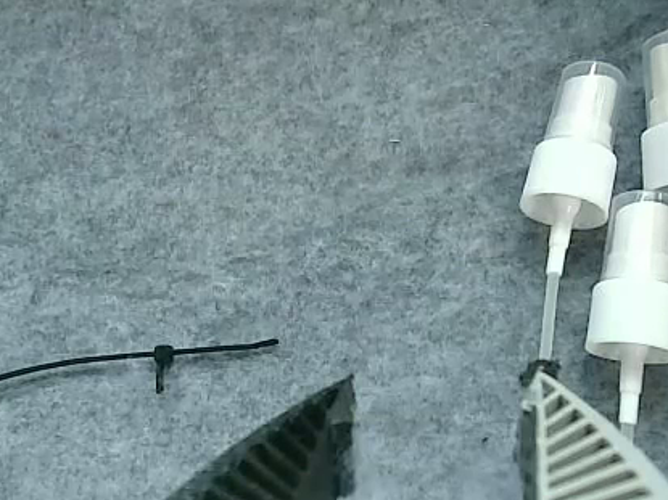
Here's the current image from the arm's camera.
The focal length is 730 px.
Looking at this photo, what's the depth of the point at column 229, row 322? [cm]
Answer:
21.3
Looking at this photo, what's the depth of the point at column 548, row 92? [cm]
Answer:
20.9
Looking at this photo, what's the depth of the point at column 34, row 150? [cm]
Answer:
24.6
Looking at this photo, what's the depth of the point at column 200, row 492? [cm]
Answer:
10.1
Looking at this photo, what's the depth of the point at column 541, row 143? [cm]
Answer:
18.9
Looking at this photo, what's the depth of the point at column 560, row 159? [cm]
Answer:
18.4
